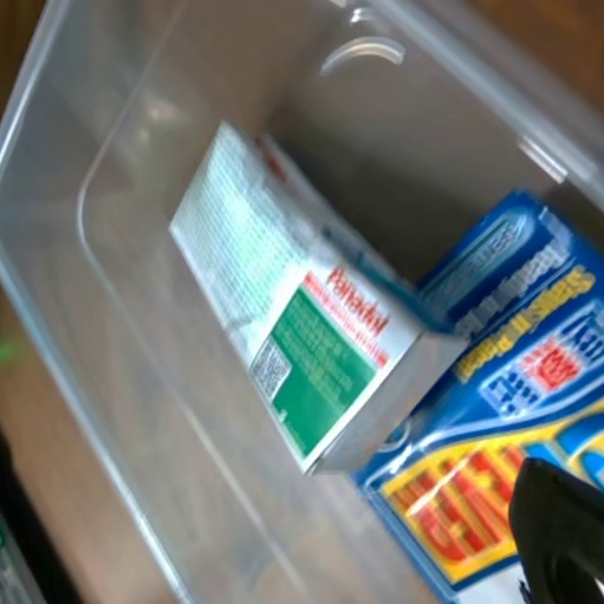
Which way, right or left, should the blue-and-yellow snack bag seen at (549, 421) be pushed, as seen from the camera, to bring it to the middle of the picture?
left
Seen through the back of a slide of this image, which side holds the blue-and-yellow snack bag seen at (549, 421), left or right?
left
